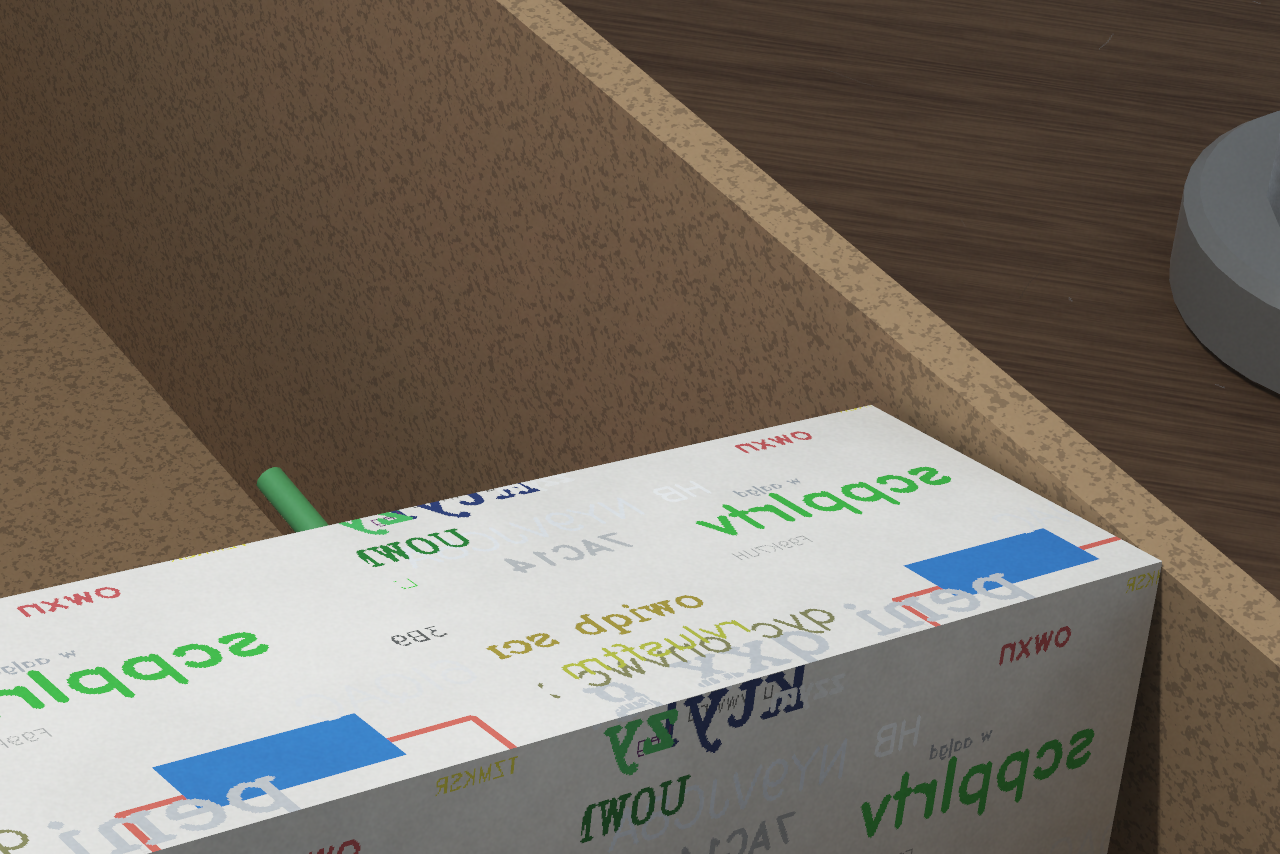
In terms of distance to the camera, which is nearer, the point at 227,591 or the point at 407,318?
the point at 227,591

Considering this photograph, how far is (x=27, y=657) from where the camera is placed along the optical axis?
0.390 meters

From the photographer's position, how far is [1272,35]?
0.968 metres

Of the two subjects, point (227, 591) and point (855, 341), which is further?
point (855, 341)

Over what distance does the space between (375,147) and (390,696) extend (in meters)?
0.265

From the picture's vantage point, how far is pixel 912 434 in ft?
1.609

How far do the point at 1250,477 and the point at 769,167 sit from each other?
18.5cm

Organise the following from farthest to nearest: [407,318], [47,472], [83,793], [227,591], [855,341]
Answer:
[47,472], [407,318], [855,341], [227,591], [83,793]

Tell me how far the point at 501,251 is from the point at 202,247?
16.1 centimetres

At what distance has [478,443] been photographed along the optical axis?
64.7 cm

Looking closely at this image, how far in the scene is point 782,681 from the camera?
0.409 m

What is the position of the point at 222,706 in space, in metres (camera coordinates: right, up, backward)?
(-0.054, -0.036, -0.383)

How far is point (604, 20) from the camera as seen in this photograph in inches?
37.83

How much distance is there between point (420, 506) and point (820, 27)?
0.544 metres

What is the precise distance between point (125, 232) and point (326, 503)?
0.340 feet

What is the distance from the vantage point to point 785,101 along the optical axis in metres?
0.930

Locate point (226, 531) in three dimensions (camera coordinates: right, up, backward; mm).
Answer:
(-107, -27, -770)

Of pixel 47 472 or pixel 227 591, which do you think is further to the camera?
pixel 47 472

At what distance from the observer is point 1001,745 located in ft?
1.463

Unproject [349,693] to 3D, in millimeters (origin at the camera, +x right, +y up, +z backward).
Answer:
(-38, -35, -390)

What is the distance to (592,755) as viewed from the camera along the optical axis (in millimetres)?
390

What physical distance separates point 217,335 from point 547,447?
16.5 cm

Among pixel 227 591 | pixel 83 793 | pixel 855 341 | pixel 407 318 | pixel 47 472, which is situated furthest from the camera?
pixel 47 472
